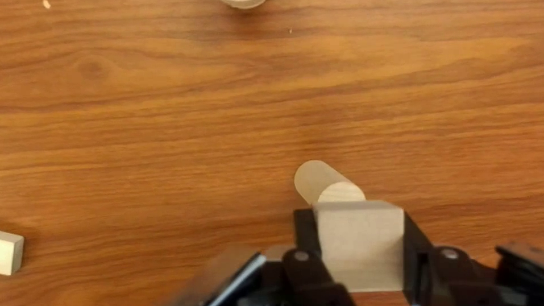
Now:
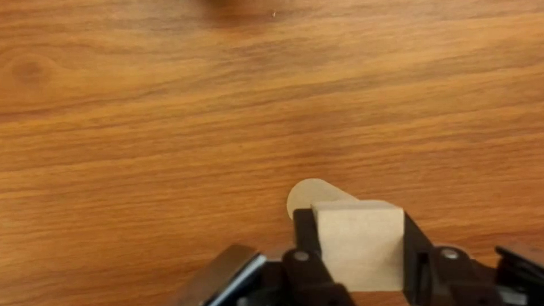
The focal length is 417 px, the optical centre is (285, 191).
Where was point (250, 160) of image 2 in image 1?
[267, 144]
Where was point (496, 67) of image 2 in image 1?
[459, 79]
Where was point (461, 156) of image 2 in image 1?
[428, 146]
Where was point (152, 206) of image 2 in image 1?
[189, 178]
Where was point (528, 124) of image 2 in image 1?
[481, 123]
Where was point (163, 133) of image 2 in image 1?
[199, 122]
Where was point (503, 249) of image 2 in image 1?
on the gripper
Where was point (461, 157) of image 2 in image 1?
[428, 147]
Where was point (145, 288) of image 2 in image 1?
[182, 240]
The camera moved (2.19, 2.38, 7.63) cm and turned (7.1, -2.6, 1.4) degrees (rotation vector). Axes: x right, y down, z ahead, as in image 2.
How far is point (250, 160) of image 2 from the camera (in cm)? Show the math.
Match in image 1: (267, 144)
Lens distortion: small
Corrected for the turn = (267, 144) rotated by (-7.1, 2.6, -1.4) degrees = (286, 196)
Disparity in x = 286 − 250 = 36 px
Pixels from centre = 286 − 285 = 1 px
Depth = (focal length × move right − pixels from centre × move ahead) ÷ disparity = (417 × 2.19 − 1 × 7.63) ÷ 36 = (913.23 − 7.63) ÷ 36 = 905.6 ÷ 36 = 25.2 cm
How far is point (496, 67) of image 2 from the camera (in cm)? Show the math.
Match in image 1: (459, 79)
Lens distortion: small
Corrected for the turn = (459, 79) rotated by (-7.1, 2.6, -1.4) degrees = (475, 127)
Disparity in y = 127 − 67 = 60 px
Pixels from centre = 127 − 191 = -64 px
Depth = (focal length × move down − pixels from centre × move ahead) ÷ disparity = (417 × 2.38 − (-64) × 7.63) ÷ 60 = (992.46 − (-488.32)) ÷ 60 = 1480.78 ÷ 60 = 24.7 cm
